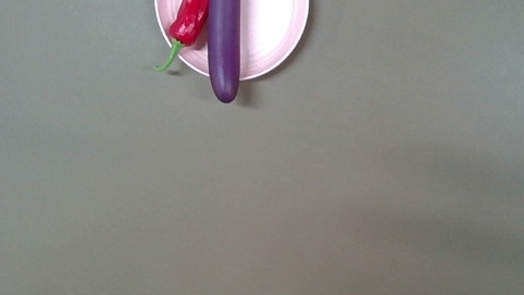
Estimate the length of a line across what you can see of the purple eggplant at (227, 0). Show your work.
Physical size: about 3.5 cm
Opposite edges: (210, 0), (240, 1)
Size in the image = sqrt((240 - 210)^2 + (1 - 0)^2) = 30 px
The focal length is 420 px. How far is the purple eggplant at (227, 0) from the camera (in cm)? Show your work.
Distance from the camera = focal length * physical size / size in the image = 420 * 3.5 / 30 = 49.0 cm
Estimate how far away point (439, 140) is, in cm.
57.6
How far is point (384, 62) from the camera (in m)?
0.560
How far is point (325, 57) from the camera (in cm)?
56.3
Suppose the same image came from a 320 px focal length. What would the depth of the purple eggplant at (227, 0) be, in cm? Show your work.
Distance from the camera = focal length * physical size / size in the image = 320 * 3.5 / 30 = 37.3 cm
